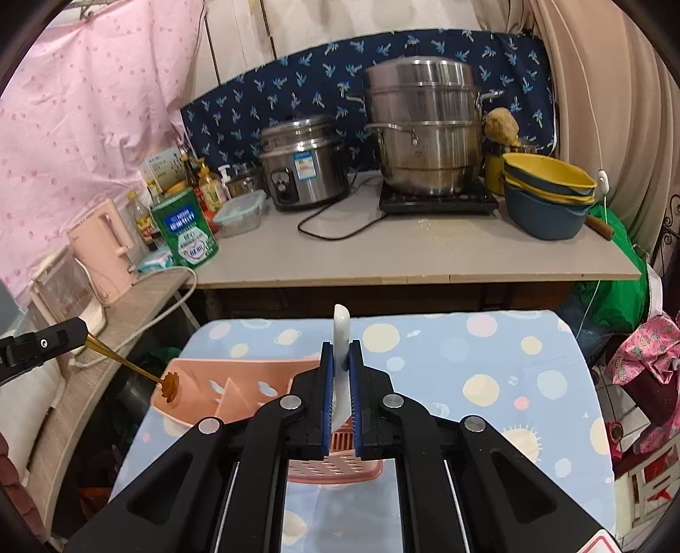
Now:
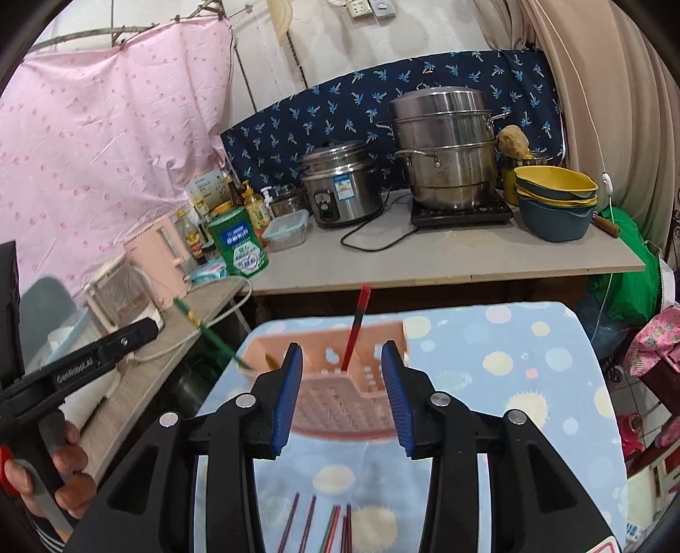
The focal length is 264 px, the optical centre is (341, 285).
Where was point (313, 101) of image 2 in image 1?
[280, 73]
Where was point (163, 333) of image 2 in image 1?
[104, 333]
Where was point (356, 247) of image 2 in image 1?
[315, 234]
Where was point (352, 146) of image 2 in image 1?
[318, 120]
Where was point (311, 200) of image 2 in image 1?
[268, 179]
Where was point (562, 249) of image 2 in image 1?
[552, 249]
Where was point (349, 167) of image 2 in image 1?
[313, 143]
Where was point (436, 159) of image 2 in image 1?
[413, 136]
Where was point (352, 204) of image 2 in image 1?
[313, 185]
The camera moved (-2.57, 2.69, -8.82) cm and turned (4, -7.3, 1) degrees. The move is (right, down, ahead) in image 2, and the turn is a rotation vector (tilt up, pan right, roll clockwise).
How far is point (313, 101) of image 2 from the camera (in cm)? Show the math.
In image 1: (280, 73)
Lens distortion: too large to triangulate
Depth by eye: about 84.3 cm
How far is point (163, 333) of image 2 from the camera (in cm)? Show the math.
In image 1: (104, 333)
Lens distortion: too large to triangulate
Depth by eye: about 55.1 cm
